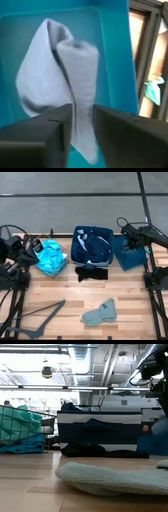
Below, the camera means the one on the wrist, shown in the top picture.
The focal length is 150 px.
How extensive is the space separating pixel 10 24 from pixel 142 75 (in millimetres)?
225

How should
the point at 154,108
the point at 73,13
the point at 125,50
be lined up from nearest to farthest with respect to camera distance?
the point at 125,50 < the point at 73,13 < the point at 154,108

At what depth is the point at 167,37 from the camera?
0.901ft

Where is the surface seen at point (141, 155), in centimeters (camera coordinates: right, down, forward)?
(1.9, 2.4, 5.2)

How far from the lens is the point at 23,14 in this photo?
223mm

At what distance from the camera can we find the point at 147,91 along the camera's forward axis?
269 millimetres

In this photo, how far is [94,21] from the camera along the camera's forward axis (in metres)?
0.250

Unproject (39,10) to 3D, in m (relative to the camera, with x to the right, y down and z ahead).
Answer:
(-0.068, -0.114, 0.227)

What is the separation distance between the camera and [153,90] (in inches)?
10.52

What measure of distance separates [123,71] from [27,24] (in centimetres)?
16.1

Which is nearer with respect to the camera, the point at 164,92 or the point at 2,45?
the point at 2,45

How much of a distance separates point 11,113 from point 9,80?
0.168 feet

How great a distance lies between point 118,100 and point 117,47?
0.083 m

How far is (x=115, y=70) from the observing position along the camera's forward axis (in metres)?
0.243

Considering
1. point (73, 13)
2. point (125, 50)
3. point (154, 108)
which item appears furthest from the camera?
point (154, 108)

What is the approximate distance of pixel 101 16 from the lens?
250 millimetres

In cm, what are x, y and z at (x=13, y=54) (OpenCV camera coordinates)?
(-10.9, -4.5, 22.2)

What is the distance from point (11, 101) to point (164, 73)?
259mm

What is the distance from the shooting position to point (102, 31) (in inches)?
9.98

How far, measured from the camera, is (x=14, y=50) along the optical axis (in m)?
0.222

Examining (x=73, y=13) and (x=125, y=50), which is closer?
(x=125, y=50)

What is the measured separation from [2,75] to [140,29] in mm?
239
